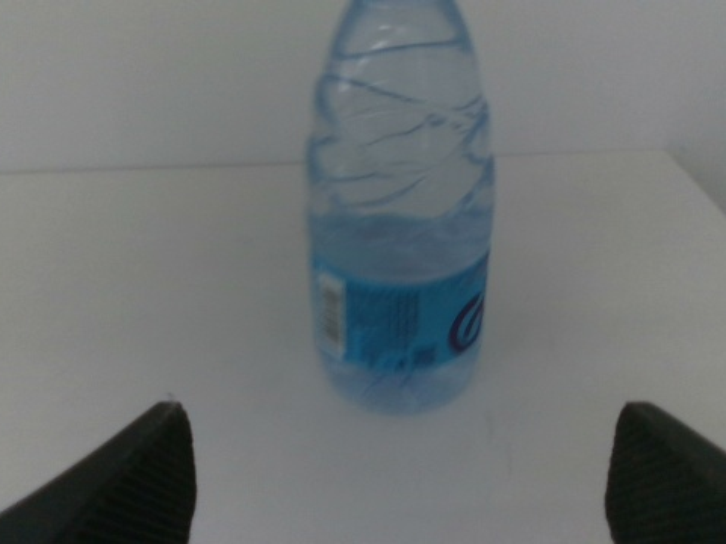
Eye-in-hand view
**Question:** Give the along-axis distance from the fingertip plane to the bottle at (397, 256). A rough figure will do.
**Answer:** approx. 107 mm

